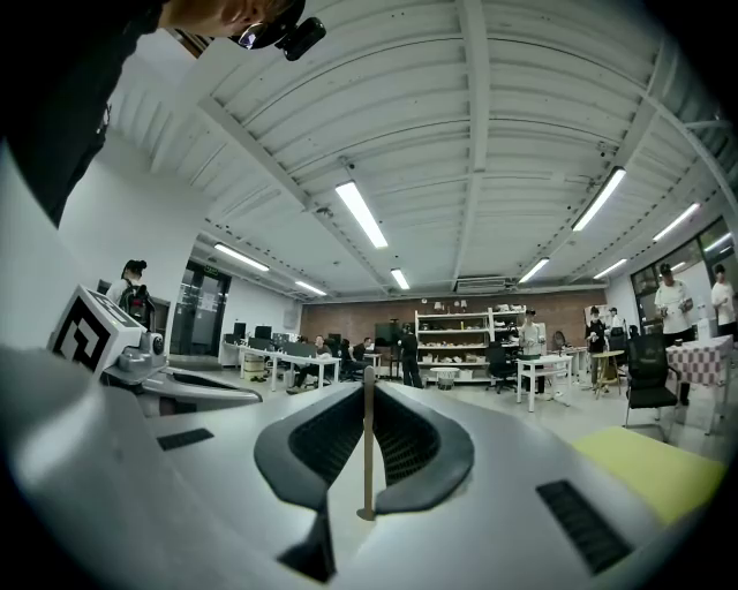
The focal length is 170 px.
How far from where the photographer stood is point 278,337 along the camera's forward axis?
3178 mm

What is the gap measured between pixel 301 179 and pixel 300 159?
267 millimetres

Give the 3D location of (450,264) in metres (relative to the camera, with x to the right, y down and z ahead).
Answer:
(1.772, -0.705, 3.621)

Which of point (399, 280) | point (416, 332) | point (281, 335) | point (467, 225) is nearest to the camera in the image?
point (467, 225)

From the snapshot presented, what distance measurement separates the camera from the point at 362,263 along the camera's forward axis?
3.50 m

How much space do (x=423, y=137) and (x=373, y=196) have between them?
91.7 centimetres

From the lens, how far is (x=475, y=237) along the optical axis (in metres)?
2.61

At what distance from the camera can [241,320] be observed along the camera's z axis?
4173 mm

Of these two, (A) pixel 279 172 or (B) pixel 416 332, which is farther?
(B) pixel 416 332

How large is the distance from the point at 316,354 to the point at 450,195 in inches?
119.21

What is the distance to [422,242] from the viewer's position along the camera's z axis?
2903 millimetres

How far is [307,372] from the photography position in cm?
336.3

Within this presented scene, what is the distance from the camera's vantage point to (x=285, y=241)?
295.9 centimetres

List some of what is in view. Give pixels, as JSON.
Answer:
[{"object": "thin upright spoon", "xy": [369, 444]}]

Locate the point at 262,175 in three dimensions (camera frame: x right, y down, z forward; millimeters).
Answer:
(-1254, -1403, 1590)

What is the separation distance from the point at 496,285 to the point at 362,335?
12.698 feet

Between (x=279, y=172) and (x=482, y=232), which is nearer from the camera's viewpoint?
(x=279, y=172)

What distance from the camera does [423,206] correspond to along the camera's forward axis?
2097 millimetres
